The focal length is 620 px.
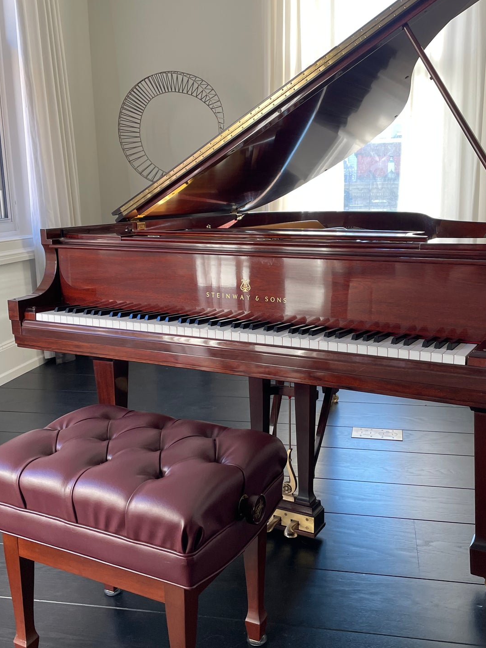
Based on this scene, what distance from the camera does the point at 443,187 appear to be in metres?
4.29

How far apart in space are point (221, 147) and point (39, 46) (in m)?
2.50

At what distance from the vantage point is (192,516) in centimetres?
114

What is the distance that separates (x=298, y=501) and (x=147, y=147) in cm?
354

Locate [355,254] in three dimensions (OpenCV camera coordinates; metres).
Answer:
(0.30, -0.19, 1.64)

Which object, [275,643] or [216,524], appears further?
[275,643]

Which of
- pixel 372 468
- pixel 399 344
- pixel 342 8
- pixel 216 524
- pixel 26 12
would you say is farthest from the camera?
pixel 342 8

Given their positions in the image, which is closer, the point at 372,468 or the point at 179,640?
the point at 179,640

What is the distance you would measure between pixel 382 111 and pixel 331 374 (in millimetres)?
1332

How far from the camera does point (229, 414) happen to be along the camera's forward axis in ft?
10.0

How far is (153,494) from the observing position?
1179 mm

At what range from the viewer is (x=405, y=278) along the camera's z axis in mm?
1591

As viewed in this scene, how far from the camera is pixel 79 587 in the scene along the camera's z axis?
179 cm

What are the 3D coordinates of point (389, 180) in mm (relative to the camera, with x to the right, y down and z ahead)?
(1079, -1056, 4513)

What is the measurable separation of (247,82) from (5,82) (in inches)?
66.3

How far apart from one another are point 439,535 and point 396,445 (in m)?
0.72

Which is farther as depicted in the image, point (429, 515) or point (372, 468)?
point (372, 468)

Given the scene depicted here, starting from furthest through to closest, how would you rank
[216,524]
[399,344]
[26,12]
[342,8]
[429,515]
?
[342,8] > [26,12] > [429,515] > [399,344] > [216,524]

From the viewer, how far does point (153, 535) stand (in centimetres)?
116

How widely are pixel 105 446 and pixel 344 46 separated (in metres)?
1.21

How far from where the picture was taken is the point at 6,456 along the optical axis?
1374mm

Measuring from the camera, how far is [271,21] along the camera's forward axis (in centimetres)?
432

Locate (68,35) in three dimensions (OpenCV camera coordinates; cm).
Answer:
(-124, -205, 440)
